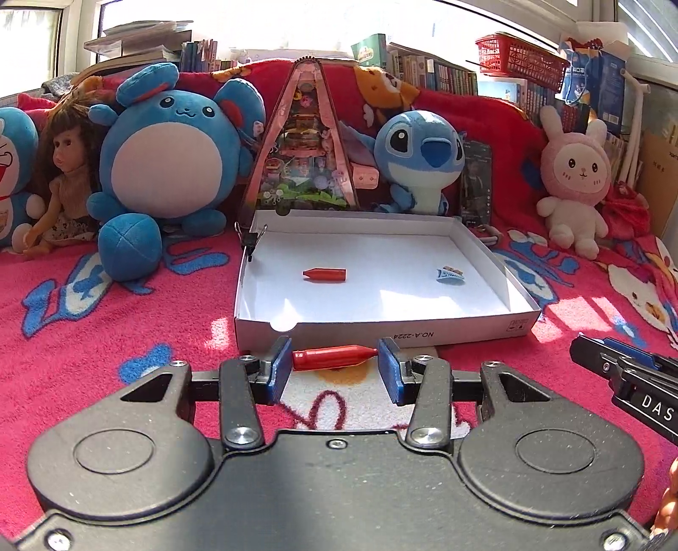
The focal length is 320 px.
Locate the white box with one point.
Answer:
(381, 330)

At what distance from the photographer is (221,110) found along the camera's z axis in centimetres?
38.3

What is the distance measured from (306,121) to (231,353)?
0.310 metres

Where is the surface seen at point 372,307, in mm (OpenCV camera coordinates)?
(36, 41, 313)

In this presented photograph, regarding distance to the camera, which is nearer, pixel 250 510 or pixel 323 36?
pixel 250 510

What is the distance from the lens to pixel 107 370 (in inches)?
7.89

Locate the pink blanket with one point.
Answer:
(106, 322)

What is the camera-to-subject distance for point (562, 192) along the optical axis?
1.659ft

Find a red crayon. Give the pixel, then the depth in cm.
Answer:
(324, 275), 34.1 cm

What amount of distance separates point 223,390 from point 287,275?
0.264 meters

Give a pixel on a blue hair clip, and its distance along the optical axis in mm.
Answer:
[451,275], 369 mm

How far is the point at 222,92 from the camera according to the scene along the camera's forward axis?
372 millimetres

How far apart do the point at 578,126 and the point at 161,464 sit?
2.845 ft

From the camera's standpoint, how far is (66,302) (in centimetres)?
24.9

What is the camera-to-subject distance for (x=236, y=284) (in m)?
0.323

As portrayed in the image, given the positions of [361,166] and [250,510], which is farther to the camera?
[361,166]

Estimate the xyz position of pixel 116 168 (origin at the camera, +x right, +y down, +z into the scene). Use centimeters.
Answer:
(-26.9, -12.1, 30.3)

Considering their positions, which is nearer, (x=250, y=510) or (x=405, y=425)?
(x=250, y=510)

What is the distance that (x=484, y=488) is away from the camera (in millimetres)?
41

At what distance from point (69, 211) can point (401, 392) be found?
0.515m

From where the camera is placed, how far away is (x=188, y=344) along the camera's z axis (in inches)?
9.63
